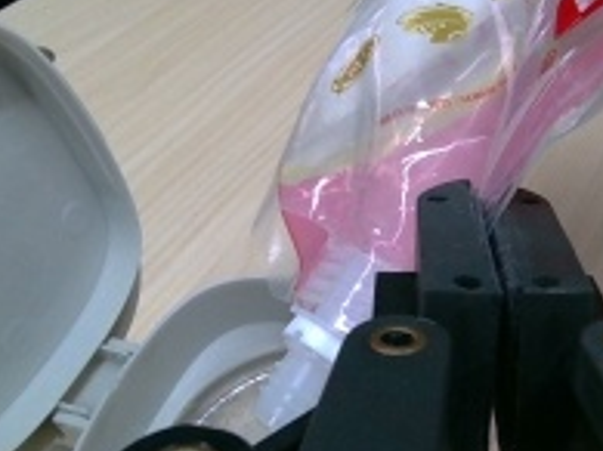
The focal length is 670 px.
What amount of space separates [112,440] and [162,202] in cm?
21.6

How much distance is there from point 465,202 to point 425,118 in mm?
28

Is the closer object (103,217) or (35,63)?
(35,63)

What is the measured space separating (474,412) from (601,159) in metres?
0.267

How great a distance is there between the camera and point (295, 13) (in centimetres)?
47.0

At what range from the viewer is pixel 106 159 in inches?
6.28

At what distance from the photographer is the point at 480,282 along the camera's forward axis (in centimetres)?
8.4

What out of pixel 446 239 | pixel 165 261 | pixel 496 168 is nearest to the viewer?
pixel 446 239

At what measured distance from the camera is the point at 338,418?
64 mm

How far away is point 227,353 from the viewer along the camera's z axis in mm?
173

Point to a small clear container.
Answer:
(227, 387)

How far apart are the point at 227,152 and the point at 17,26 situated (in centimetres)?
24.5

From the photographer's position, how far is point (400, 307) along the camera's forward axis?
96 mm

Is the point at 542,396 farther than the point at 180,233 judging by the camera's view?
No

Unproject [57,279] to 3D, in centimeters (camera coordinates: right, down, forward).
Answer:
(-5.2, 1.2, 16.0)

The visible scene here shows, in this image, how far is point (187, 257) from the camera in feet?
1.073

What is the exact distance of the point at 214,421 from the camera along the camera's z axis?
171 mm

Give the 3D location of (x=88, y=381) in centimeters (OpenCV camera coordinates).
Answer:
(-4.6, 3.5, 16.0)
